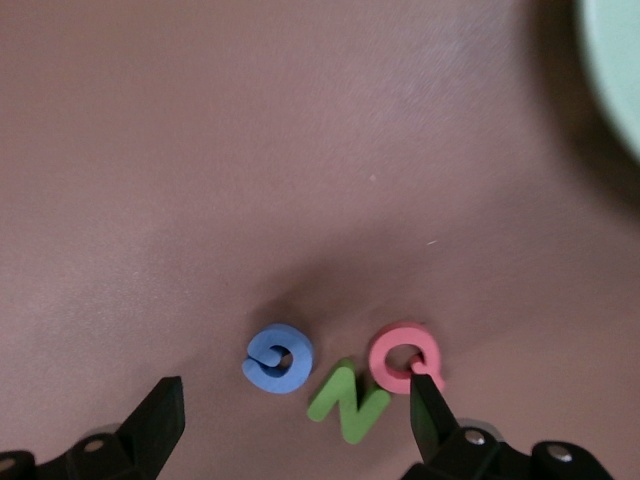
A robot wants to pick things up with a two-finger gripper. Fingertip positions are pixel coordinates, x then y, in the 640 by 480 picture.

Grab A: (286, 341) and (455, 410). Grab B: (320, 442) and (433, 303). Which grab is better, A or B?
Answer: B

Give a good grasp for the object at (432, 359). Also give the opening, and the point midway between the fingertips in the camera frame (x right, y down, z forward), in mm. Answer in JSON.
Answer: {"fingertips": [[303, 431], [443, 316]], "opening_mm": 88, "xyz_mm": [24, 64, 184]}

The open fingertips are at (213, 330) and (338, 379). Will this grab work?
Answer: No

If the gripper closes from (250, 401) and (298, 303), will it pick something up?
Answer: Yes

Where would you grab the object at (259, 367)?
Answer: [[241, 413], [318, 294]]

